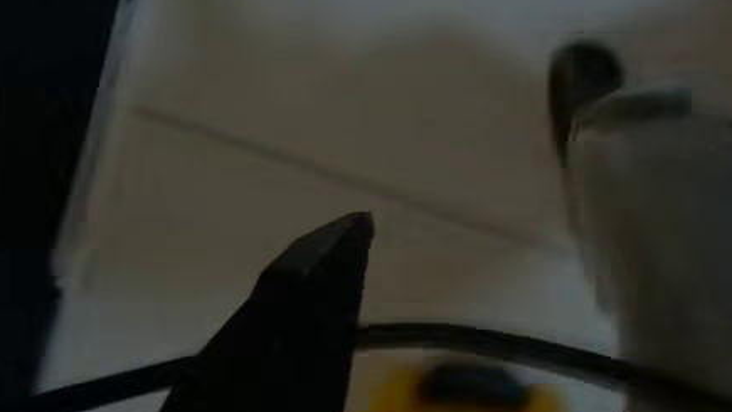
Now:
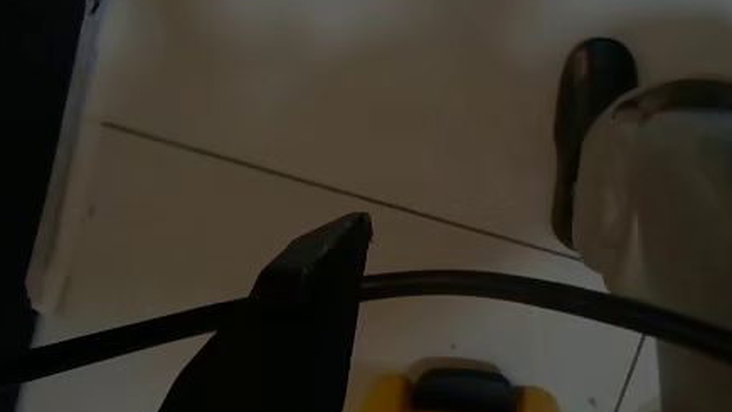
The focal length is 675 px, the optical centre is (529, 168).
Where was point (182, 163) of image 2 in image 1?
[207, 151]
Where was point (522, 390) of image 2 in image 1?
[529, 390]
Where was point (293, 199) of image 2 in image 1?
[314, 189]
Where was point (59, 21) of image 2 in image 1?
[95, 7]
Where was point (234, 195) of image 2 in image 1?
[257, 184]
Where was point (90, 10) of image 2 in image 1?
out of view
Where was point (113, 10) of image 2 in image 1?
out of view
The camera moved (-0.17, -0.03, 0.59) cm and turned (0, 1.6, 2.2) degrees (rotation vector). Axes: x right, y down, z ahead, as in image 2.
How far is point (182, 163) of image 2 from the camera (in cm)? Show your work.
Match in image 1: (207, 151)
Lens distortion: small
With the camera's turn undone = (207, 151) rotated by (0, -1.6, -2.2) degrees = (183, 164)
Shift in x = 183 - 182 = 1 px, too small to triangulate
Depth by eye ≈ 57.4 cm
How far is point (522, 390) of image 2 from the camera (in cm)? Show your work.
Match in image 1: (529, 390)
Lens distortion: small
With the camera's turn undone = (529, 390) rotated by (0, -1.6, -2.2) degrees = (519, 390)
Shift in x = 519 - 522 = -3 px, too small to triangulate
Depth by eye ≈ 63.9 cm
